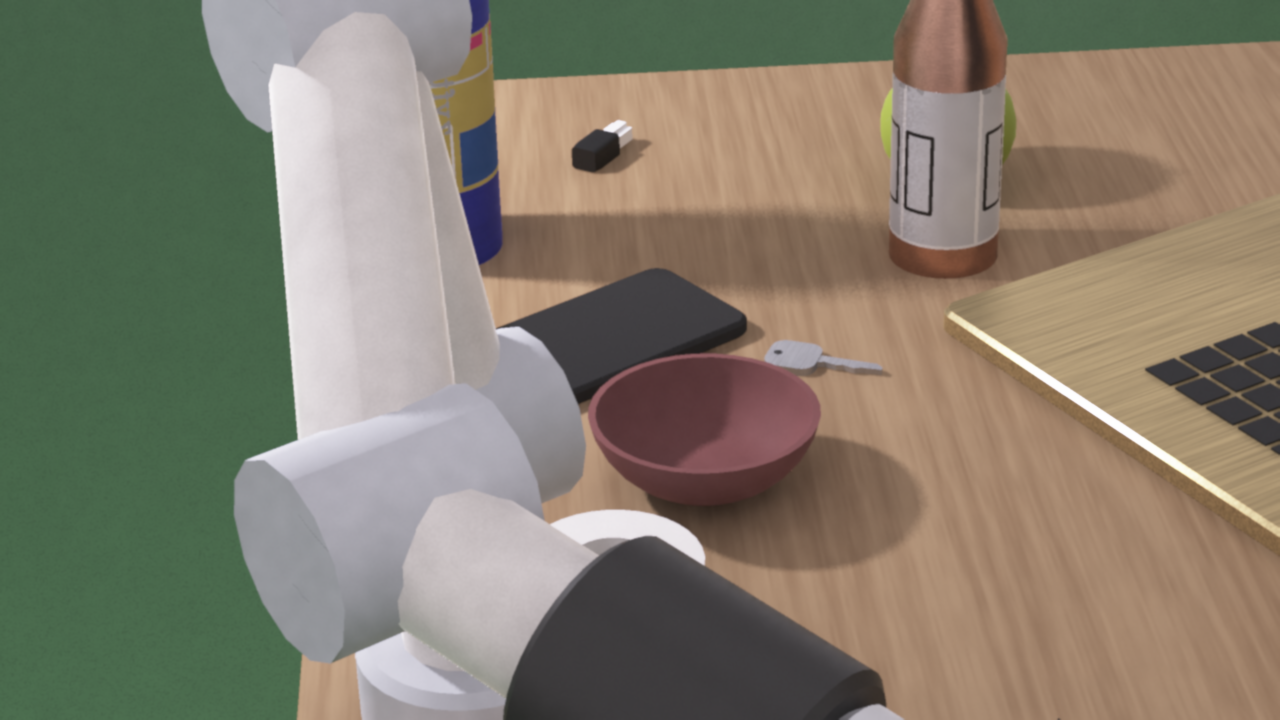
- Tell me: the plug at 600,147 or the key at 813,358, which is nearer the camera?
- the key
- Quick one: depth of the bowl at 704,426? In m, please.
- 1.085 meters
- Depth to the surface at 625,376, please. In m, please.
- 1.075 meters
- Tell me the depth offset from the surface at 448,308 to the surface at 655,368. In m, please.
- 0.235 meters
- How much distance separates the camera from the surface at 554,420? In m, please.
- 0.862 meters
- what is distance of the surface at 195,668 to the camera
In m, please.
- 2.046 meters
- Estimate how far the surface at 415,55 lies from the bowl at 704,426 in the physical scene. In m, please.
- 0.294 meters
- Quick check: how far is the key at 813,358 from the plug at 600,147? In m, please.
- 0.222 meters
